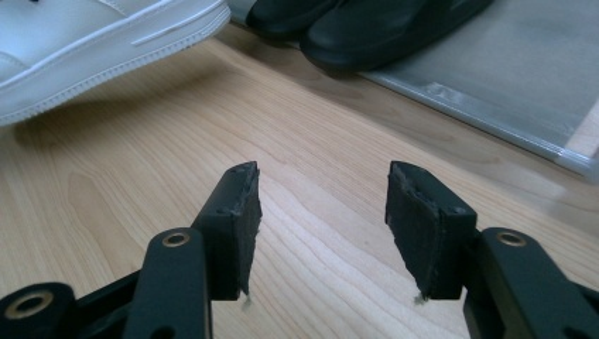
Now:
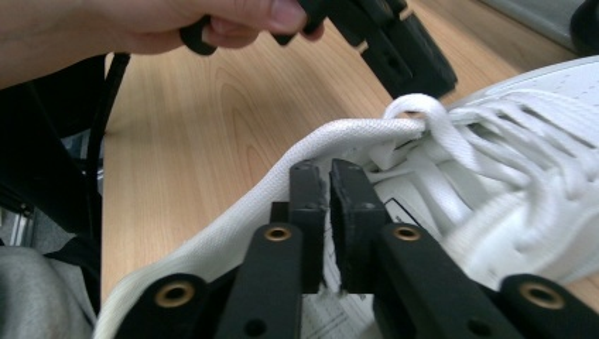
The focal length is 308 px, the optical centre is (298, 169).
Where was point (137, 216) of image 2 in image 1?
out of view
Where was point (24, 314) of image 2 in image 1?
out of view
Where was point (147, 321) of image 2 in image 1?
on the gripper
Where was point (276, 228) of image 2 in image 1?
on the gripper
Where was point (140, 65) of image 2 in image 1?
out of view
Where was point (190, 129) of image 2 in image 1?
out of view
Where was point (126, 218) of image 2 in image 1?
out of view
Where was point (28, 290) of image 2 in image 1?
out of view
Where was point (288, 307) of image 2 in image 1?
on the gripper
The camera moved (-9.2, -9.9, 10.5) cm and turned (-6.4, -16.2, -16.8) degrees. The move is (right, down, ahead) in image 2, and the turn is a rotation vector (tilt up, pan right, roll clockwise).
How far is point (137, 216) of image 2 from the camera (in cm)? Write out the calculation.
In image 1: out of view, so can't triangulate
Estimated depth: about 22.8 cm
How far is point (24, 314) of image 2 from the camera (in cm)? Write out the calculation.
In image 1: out of view, so can't triangulate
Estimated depth: about 18.5 cm
